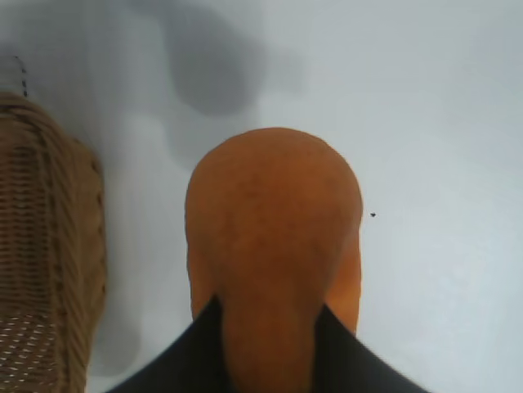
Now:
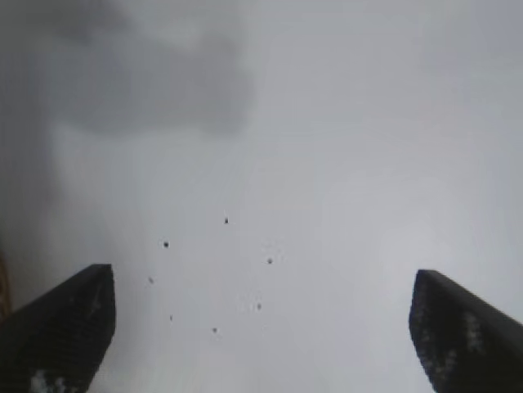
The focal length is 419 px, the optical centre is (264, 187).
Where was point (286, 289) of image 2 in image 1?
[388, 242]
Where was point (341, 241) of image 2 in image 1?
[458, 199]
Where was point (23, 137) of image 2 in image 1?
[140, 55]
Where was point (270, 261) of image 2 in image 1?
[375, 211]
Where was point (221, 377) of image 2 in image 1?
hidden
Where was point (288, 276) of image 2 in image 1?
[393, 229]
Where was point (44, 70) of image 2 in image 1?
out of view
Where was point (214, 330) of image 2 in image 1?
hidden
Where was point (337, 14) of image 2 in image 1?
out of view
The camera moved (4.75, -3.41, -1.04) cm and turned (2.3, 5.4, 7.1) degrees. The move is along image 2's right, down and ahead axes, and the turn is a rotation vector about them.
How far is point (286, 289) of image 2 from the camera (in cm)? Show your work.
Same point in image 1: (388, 242)
Lens distortion: small
Without the rotation = (388, 242) rotated by (-2.3, -5.4, -7.1) degrees = (353, 245)
Parallax in x = 353 - 286 = 67 px
Pixels from centre = 353 - 264 = 89 px
Depth = (focal length * move right - pixels from centre * move ahead) / parallax = (419 * 4.75 - 89 * (-1.04)) / 67 = (1990.25 - (-92.56)) / 67 = 2082.81 / 67 = 31.1 cm
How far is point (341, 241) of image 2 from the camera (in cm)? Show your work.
Same point in image 1: (458, 199)
Lens distortion: small
Without the rotation = (458, 199) rotated by (-2.3, -5.4, -7.1) degrees = (413, 194)
Parallax in x = 413 - 341 = 72 px
Pixels from centre = 413 - 264 = 149 px
Depth = (focal length * move right - pixels from centre * move ahead) / parallax = (419 * 4.75 - 149 * (-1.04)) / 72 = (1990.25 - (-154.96)) / 72 = 2145.21 / 72 = 29.8 cm
